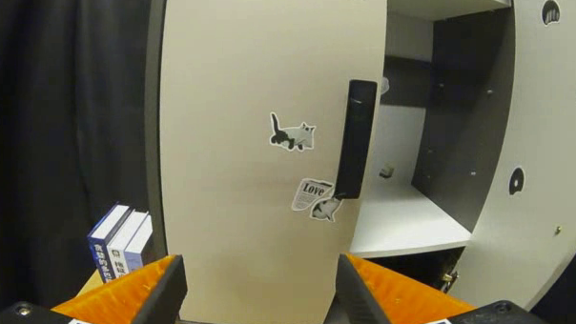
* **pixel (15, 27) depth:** 374 mm
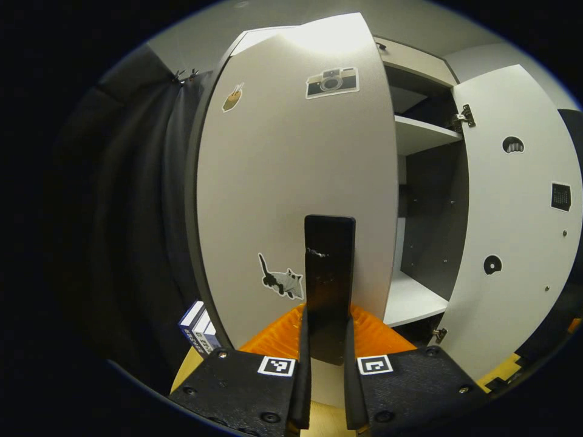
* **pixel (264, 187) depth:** 132 mm
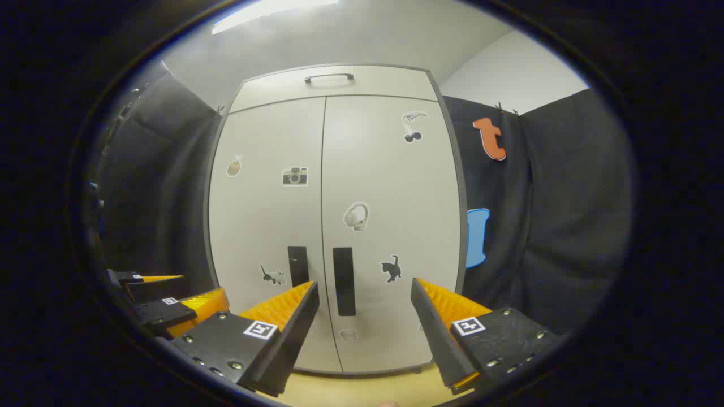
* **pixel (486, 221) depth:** 422 mm
